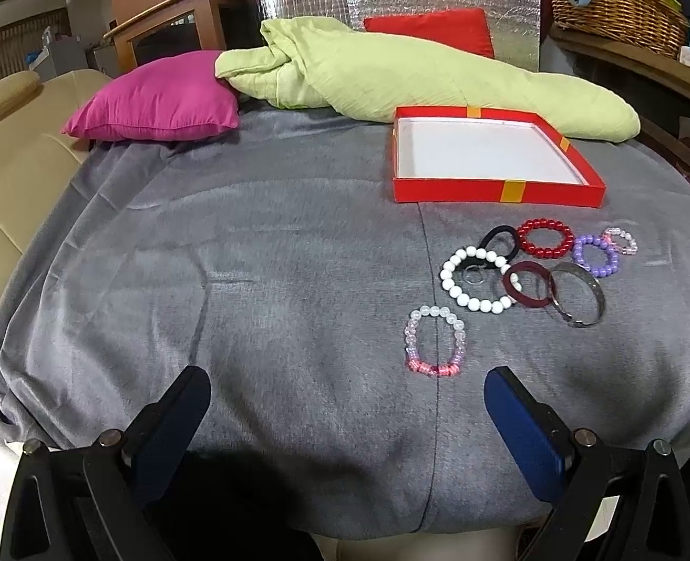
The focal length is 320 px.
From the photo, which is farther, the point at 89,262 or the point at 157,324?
the point at 89,262

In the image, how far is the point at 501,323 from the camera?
0.221 m

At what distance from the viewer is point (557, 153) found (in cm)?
38.8

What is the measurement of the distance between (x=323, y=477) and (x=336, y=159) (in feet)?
1.308

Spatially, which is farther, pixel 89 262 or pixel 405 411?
pixel 89 262

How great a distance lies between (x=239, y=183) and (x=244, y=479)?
0.376 meters

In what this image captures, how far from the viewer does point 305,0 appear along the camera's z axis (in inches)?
30.67

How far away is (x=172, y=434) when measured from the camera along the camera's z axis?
3.01 inches

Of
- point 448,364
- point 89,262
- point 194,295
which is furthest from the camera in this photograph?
point 89,262

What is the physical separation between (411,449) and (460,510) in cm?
6.0

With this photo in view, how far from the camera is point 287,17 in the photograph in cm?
82.4

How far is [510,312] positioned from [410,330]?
0.266ft

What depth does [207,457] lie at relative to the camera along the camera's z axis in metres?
0.187

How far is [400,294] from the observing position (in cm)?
25.1

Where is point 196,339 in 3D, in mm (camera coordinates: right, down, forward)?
(-124, 50, 247)

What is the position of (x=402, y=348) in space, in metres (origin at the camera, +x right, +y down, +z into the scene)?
(0.041, 0.048, 0.221)

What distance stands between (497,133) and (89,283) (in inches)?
25.41

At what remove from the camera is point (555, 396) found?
0.178 m

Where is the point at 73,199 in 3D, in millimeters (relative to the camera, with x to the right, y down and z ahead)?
(-523, -155, 443)

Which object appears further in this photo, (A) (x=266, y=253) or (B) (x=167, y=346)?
(A) (x=266, y=253)

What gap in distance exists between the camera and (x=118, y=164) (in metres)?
0.496

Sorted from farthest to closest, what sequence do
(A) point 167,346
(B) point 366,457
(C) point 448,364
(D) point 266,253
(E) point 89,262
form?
(E) point 89,262 > (D) point 266,253 > (A) point 167,346 > (C) point 448,364 > (B) point 366,457

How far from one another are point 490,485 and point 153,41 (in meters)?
1.306
